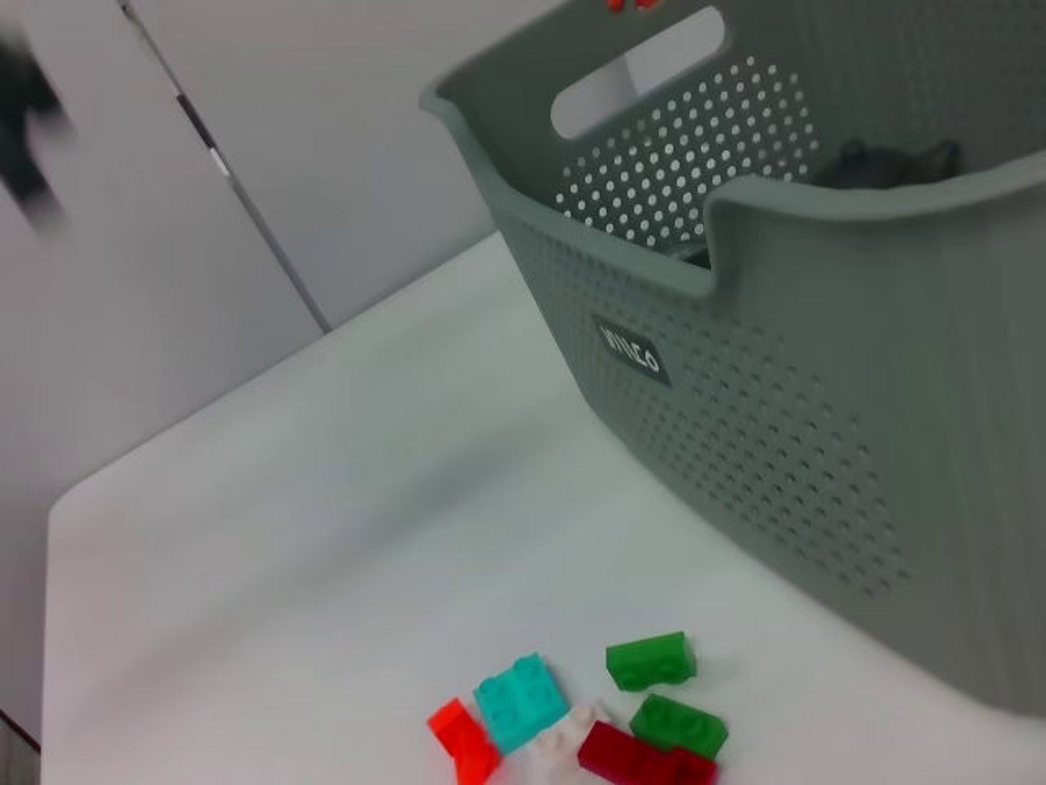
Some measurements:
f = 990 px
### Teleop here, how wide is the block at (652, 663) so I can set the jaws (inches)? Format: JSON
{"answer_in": 0.7}

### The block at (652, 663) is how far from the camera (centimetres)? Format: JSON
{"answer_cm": 38.2}

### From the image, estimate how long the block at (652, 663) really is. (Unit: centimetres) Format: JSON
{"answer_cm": 3.3}

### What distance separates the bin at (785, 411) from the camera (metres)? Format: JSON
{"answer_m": 0.298}

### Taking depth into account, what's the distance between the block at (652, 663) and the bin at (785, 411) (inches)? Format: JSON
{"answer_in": 5.2}

